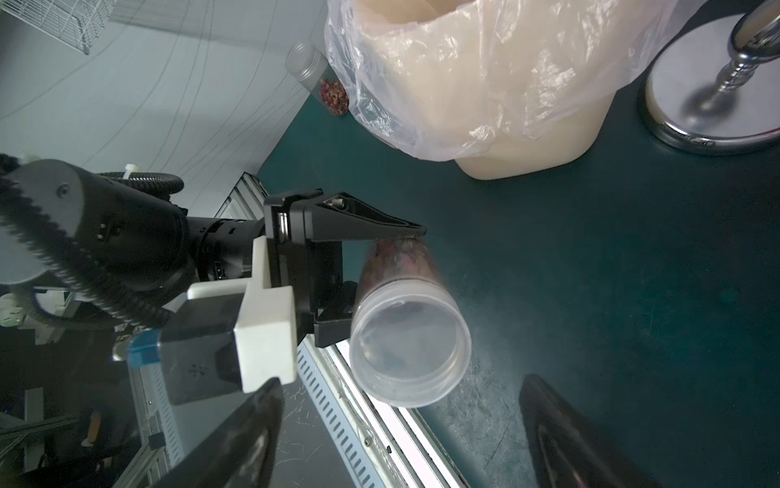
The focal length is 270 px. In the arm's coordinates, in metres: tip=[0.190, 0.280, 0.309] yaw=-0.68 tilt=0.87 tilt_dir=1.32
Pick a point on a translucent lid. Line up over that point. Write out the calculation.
Translucent lid: at (407, 378)
Spot straight below the gripper: (439, 376)
Gap right in the image ≈ -0.014 m
Gap up in the image ≈ -0.001 m
Image right, in the arm's axes = (cos(yaw), sin(yaw)) = (cos(-0.68), sin(-0.68)) = (0.778, -0.629)
Image up, in the arm's axes = (-sin(yaw), cos(yaw)) = (0.629, 0.778)
Move = gap right * image right + gap up * image up = -0.014 * (0.778, -0.629) + (-0.001) * (0.629, 0.778) = (-0.012, 0.008) m
New position = tip + move = (0.190, 0.280) + (-0.012, 0.008) = (0.178, 0.288) m
Length of the move = sqrt((-0.012)^2 + 0.008^2) = 0.014 m
Lined up to begin with (within 0.02 m)? 0.014 < 0.02, so yes
